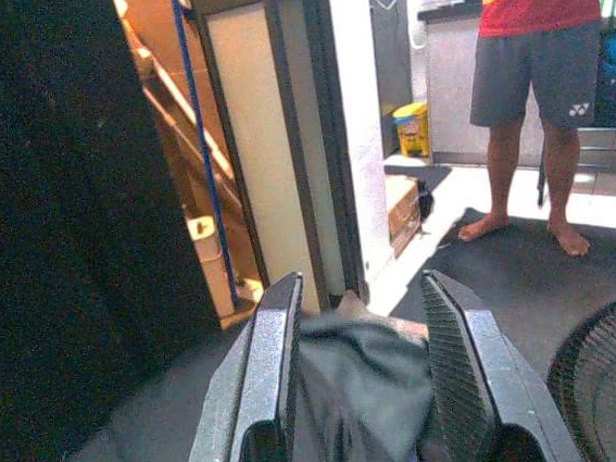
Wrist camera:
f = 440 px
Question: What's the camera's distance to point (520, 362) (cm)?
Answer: About 7.8 centimetres.

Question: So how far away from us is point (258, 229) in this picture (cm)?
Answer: About 115.0 centimetres.

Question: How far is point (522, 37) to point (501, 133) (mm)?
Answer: About 261 millimetres.

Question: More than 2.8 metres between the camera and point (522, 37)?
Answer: Nope.

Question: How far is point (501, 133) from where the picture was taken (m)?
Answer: About 1.276 metres.

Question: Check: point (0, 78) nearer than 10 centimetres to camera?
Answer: Nope.

